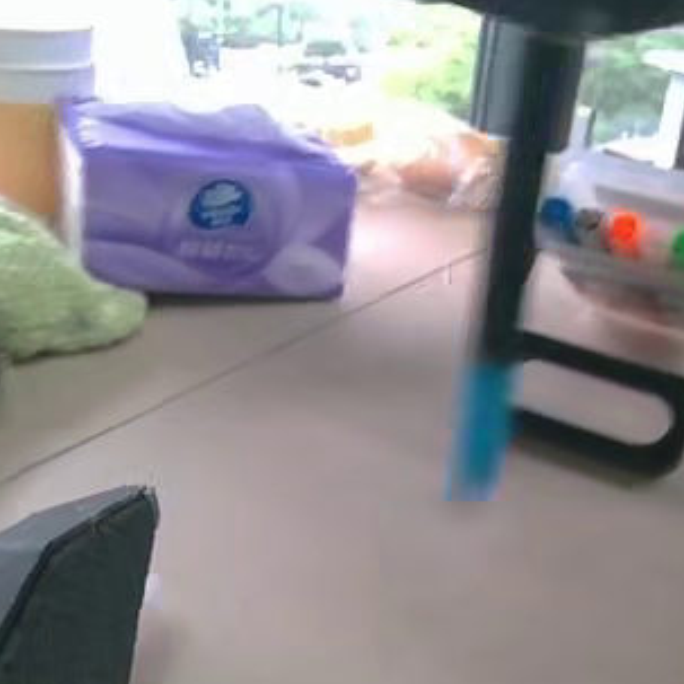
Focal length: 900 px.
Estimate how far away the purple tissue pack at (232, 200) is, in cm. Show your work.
Real size ~ 11.6 cm
Opposite edges: (67, 194), (354, 206)
Size in the image = sqrt((354 - 67)**2 + (206 - 194)**2) = 287 px
Distance from the camera = focal length * real size / size in the image = 900 * 11.6 / 287 = 36.4 cm
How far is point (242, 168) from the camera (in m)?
0.356
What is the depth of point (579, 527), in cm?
27.4
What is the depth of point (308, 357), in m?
0.360
